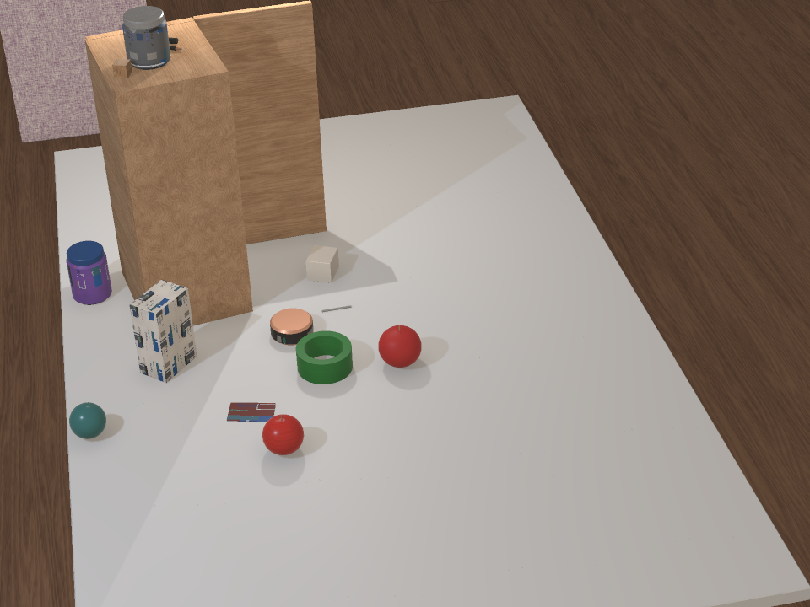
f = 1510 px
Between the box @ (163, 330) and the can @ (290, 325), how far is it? They're about 0.27 m apart.
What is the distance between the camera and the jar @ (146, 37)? Somewhere near 2.73 m.
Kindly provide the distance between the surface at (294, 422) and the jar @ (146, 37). Looks like 0.75 m.
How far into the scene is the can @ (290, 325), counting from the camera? About 2.97 m.
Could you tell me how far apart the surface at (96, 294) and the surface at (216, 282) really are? It comes to 0.27 m.
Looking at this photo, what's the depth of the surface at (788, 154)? Looks like 4.82 m.
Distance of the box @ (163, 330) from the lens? 2.83 m.
